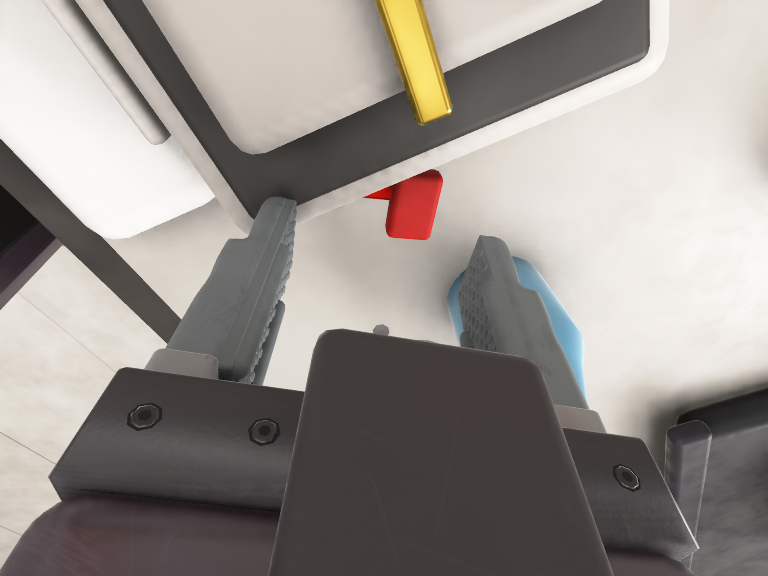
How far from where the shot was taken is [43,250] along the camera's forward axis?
760mm

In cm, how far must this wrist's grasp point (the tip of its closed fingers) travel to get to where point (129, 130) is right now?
12.8

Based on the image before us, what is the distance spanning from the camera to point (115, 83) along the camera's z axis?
0.130 meters

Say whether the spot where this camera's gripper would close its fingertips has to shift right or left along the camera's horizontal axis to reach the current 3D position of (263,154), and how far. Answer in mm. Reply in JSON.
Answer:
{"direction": "left", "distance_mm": 38}

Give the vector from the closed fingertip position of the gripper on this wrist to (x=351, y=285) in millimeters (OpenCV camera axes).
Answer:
(-22, 12, 137)

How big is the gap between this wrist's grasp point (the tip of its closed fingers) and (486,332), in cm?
5.1

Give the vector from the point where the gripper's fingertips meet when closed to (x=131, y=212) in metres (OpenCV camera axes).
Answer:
(-0.124, -0.023, 0.054)

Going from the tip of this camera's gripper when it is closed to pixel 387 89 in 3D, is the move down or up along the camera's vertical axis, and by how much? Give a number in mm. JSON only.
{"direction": "up", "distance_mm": 38}

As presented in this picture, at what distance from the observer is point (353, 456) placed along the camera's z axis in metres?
0.043

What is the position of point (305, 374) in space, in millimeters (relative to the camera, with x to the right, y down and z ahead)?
(-63, 70, 345)

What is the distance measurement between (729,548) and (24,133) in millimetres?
844

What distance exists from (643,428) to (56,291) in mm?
1510

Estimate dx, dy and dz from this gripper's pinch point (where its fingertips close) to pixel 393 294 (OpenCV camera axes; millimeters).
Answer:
(7, 19, 145)

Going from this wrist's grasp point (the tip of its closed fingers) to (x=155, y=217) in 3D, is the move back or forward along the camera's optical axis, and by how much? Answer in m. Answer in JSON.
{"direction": "forward", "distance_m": 0.060}

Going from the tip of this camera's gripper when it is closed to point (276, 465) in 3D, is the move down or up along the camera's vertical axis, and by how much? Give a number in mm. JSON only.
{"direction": "down", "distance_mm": 40}

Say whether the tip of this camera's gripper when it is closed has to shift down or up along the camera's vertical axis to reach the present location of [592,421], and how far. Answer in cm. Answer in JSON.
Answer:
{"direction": "down", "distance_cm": 4.3}

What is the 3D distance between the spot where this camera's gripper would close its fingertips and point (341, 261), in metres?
0.128

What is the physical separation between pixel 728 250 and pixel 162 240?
38.4cm

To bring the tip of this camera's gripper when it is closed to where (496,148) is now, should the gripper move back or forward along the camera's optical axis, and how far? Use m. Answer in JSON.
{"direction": "forward", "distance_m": 0.087}

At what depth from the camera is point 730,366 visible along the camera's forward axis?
0.390m
